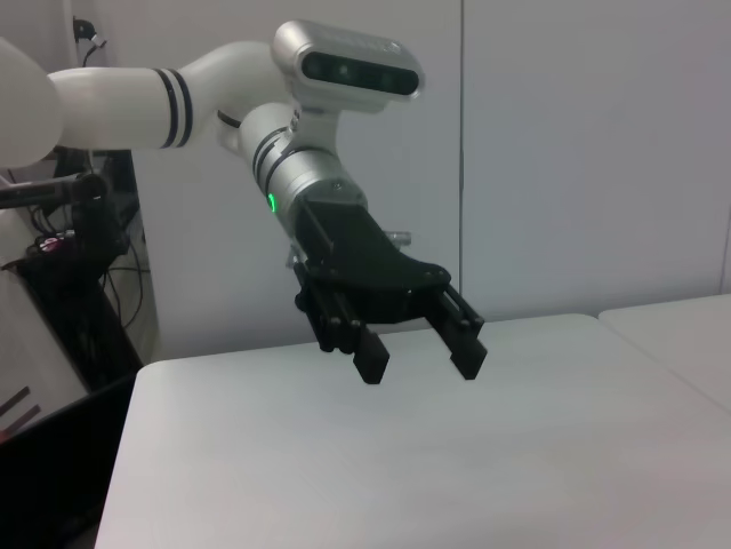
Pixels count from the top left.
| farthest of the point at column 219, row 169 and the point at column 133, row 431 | the point at column 219, row 169 |
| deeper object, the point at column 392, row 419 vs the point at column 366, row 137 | the point at column 366, row 137 |
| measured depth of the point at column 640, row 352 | 0.810 metres |
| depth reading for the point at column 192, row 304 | 0.860 metres |
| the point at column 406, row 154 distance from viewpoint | 0.836 metres |
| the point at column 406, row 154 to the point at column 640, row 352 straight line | 0.359 metres |
